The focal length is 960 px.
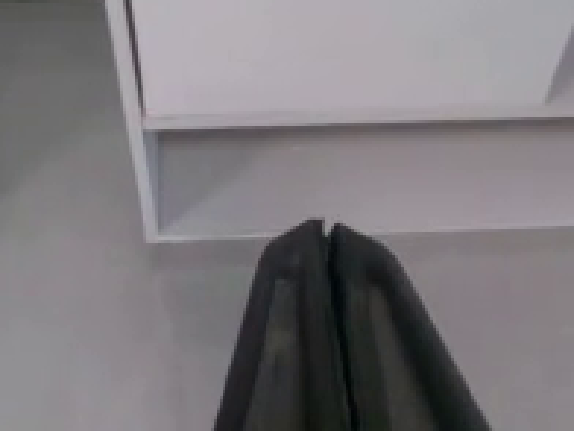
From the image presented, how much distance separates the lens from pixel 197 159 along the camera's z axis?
654mm

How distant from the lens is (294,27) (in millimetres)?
488

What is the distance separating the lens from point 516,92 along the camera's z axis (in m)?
0.537

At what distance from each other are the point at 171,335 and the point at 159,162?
0.396 ft

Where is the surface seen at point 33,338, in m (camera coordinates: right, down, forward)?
(-0.161, 0.079, 0.600)

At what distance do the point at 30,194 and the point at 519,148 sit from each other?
13.29 inches

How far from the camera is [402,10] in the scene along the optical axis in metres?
0.483

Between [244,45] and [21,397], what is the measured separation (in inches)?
10.08

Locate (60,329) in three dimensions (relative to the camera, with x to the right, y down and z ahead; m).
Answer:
(-0.145, 0.073, 0.605)

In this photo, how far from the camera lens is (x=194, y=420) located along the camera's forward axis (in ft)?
1.888

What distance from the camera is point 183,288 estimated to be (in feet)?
2.051

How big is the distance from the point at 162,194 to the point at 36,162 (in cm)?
10.7

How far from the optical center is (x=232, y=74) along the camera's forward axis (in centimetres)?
51.0

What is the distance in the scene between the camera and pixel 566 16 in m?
0.494

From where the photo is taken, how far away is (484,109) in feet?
1.799

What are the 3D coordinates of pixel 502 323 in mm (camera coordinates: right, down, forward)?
(138, 71, 620)

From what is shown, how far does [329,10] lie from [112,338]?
253 mm
